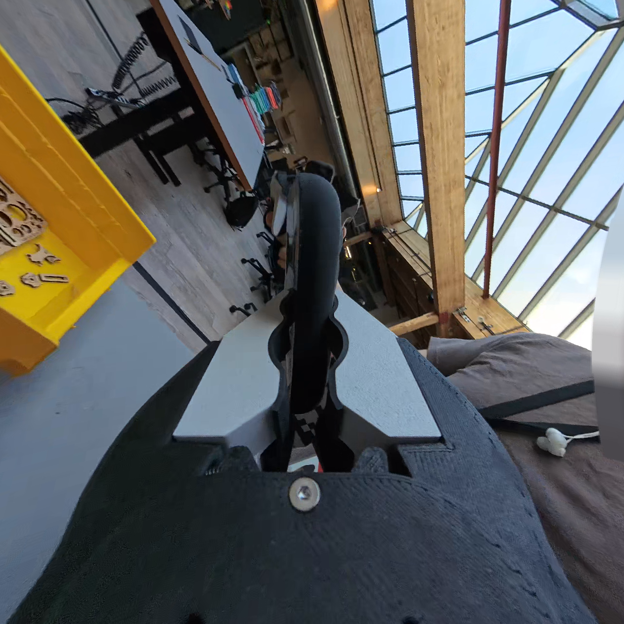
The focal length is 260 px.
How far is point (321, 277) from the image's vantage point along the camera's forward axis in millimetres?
99

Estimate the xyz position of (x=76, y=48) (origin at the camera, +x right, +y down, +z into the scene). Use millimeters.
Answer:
(-1569, -1753, 1745)

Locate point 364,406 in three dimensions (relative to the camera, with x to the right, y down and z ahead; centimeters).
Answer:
(1.4, 2.6, 7.1)

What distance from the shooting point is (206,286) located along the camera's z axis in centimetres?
225.4

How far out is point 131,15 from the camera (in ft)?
9.35

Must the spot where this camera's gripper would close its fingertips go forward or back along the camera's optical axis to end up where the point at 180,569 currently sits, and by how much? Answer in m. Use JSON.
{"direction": "back", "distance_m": 0.111}

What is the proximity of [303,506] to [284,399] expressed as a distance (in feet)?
0.09

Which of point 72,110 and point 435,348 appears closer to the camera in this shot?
point 435,348

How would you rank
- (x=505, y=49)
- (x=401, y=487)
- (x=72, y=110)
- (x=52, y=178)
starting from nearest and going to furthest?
(x=401, y=487), (x=52, y=178), (x=72, y=110), (x=505, y=49)

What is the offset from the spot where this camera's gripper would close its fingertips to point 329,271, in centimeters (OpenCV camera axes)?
(0.7, -0.1, -5.4)

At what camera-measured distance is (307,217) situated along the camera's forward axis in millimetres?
94

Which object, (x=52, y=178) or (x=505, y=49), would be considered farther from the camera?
(x=505, y=49)

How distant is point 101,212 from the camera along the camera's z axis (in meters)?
0.33

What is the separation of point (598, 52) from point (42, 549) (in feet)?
24.75

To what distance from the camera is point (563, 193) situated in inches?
179.27

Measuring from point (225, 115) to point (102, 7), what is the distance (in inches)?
94.66

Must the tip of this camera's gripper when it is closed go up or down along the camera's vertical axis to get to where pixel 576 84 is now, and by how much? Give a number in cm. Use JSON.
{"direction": "up", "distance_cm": 383.9}

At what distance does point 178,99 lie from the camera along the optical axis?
113.0cm

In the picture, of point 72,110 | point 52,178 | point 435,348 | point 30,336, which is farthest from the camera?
point 72,110

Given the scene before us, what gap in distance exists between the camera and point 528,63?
490.8 centimetres

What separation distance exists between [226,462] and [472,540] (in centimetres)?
4.8

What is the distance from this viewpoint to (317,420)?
25.3 centimetres

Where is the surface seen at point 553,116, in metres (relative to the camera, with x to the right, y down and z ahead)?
(4.412, -3.570, 4.773)

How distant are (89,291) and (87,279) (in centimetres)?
4.4

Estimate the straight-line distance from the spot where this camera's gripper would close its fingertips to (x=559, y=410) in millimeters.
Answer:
349

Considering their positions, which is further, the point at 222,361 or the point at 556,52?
the point at 556,52

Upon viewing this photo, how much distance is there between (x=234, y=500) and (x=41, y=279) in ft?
1.29
